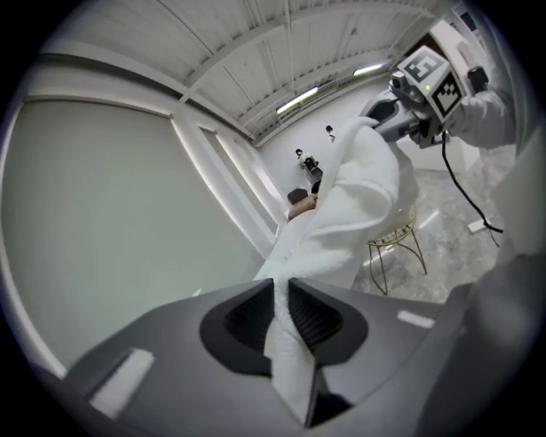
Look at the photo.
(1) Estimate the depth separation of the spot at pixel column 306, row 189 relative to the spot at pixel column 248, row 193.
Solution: approximately 1.95m
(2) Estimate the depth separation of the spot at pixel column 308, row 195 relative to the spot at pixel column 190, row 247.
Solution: approximately 1.82m
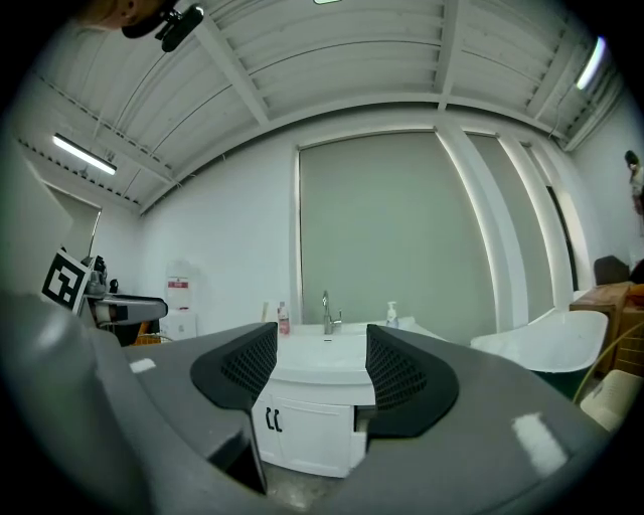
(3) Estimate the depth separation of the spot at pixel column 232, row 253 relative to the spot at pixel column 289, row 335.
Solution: approximately 0.32m
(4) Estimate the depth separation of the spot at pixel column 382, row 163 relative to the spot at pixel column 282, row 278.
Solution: approximately 0.18m
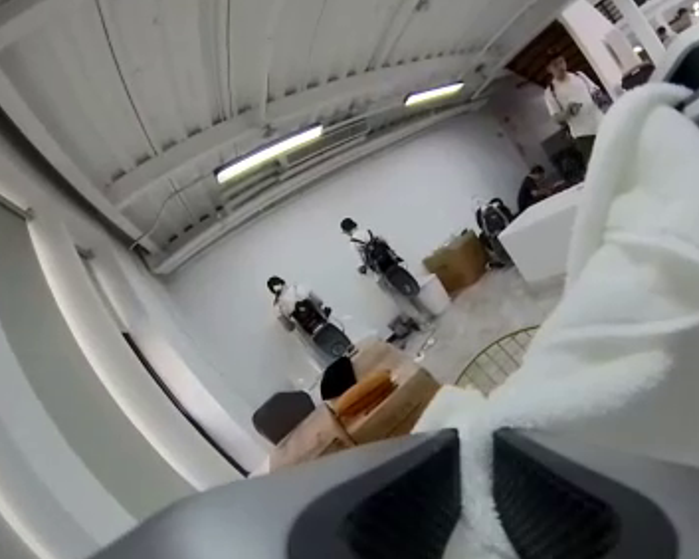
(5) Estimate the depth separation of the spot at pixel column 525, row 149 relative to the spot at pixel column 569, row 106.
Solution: approximately 3.12m
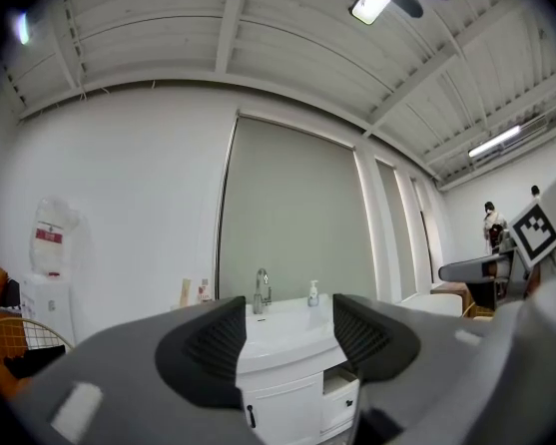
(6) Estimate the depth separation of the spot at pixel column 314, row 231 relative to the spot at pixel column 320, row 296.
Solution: approximately 0.29m
